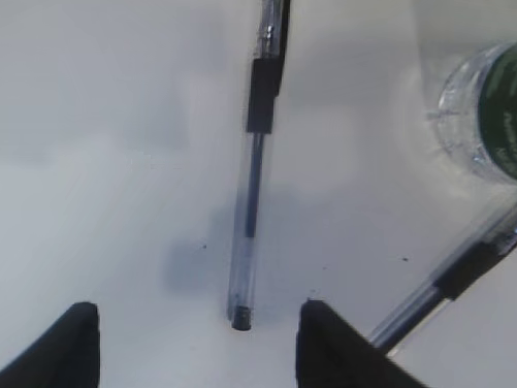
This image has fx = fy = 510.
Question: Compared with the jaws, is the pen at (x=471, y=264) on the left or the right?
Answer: Right, I think.

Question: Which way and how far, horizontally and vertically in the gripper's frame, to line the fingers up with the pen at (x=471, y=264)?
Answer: The alignment correction needed for the pen at (x=471, y=264) in gripper coordinates is 12.4 cm to the right and 3.6 cm down.

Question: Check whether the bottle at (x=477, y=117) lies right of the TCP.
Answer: Yes.

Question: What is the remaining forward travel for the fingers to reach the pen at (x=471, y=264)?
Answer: 10.6 cm in the pointing direction.

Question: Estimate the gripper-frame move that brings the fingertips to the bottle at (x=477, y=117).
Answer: The gripper should go 11.0 cm to the right, 3.3 cm up and 10.0 cm forward.

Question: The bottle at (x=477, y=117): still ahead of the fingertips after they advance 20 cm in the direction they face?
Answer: No.

